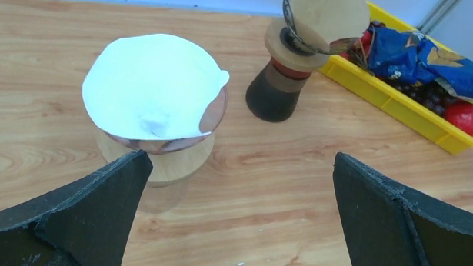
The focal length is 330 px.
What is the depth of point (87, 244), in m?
0.09
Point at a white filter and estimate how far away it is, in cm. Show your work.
Position in the image: (154, 82)
Edge pixels: (82, 86), (222, 86)
Size in pixels = 222 - 82 = 140 px
Actual size: about 10.9 cm
Distance from the camera = focal length * actual size / size in pixels = 330 * 10.9 / 140 = 25.7 cm
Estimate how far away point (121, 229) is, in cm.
12.0
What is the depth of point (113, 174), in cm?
11.3
